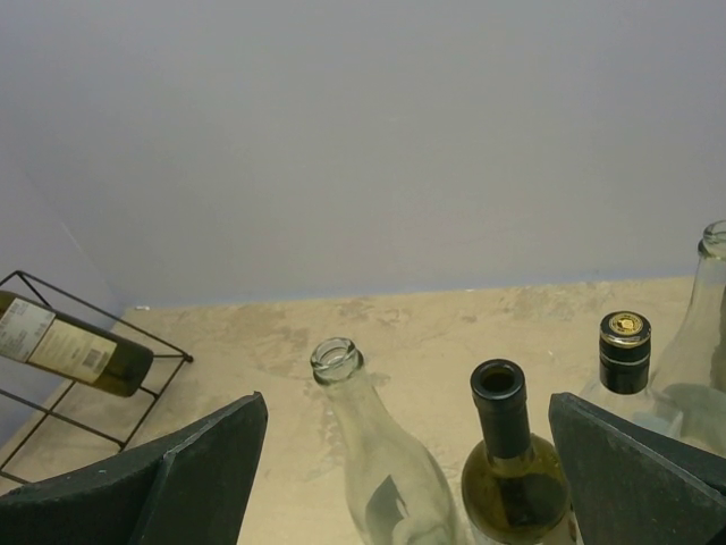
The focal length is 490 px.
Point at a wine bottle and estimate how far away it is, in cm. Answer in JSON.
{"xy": [7, 324], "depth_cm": 56.1}
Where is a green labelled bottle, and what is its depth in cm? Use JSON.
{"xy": [514, 485], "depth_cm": 29.8}
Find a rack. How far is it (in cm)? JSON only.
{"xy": [23, 275], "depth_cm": 75.2}
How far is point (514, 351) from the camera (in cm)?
66.9
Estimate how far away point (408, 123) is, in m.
0.66
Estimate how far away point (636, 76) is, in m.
0.57
